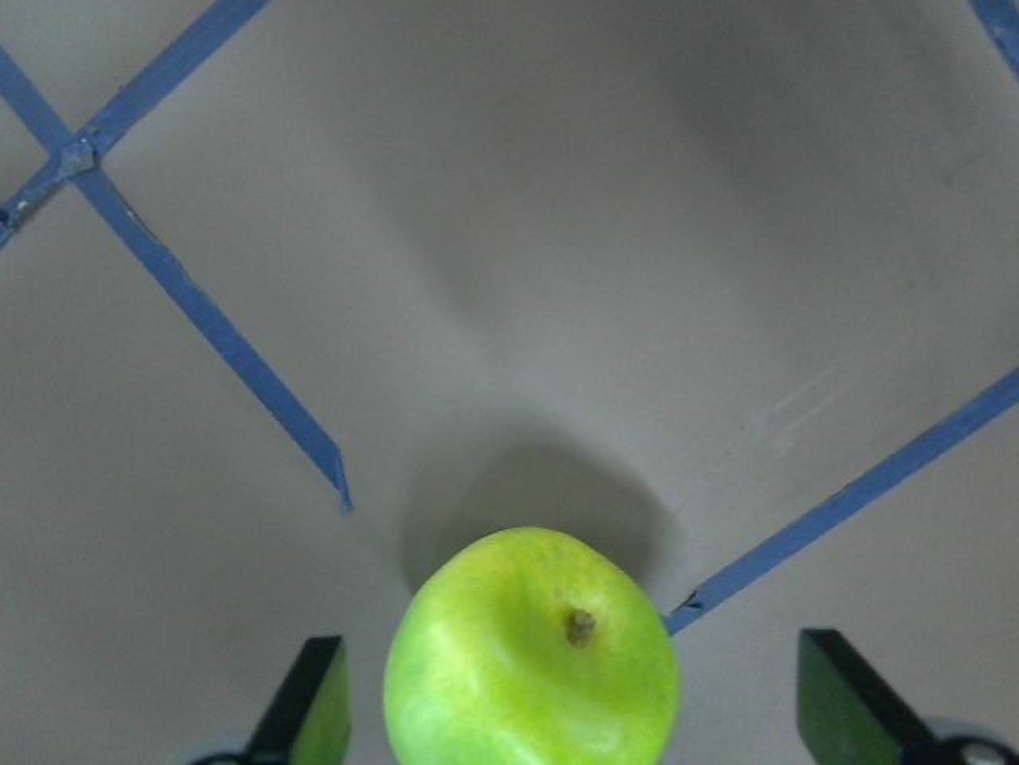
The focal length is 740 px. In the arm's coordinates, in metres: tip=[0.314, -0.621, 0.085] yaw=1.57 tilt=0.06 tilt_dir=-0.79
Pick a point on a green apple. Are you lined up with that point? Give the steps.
Green apple: pixel (532, 657)
Spot straight below the gripper: (561, 553)
Error right in the image: about -0.009 m
Error up in the image: about -0.020 m
Image right, in the arm's axes = (cos(yaw), sin(yaw)) = (cos(1.57), sin(1.57)) = (0.001, 1.000)
Image up, in the arm's axes = (-sin(yaw), cos(yaw)) = (-1.000, 0.001)
Move = error right * image right + error up * image up = -0.009 * (0.001, 1.000) + (-0.020) * (-1.000, 0.001) = (0.020, -0.009) m
Target = tip + move = (0.314, -0.621) + (0.020, -0.009) = (0.334, -0.630) m
Length of the move = sqrt(0.020^2 + (-0.009)^2) = 0.022 m
Lined up (within 0.02 m)? 0.022 >= 0.02, so no
